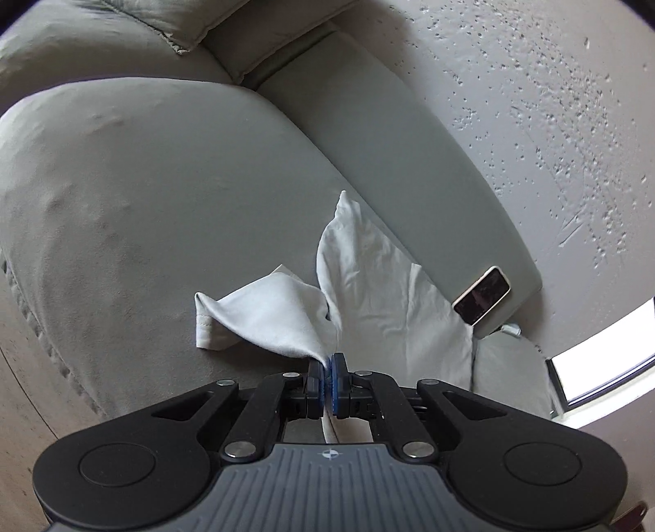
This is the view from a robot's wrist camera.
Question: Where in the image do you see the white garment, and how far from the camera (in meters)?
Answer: (369, 287), 0.434 m

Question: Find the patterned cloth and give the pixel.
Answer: I can't spot any patterned cloth.

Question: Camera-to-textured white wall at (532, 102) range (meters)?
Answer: Estimated at 0.552 m.

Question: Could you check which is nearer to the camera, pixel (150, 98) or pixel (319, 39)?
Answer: Pixel (150, 98).

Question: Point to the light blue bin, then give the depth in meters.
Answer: No light blue bin in view, so I can't say.

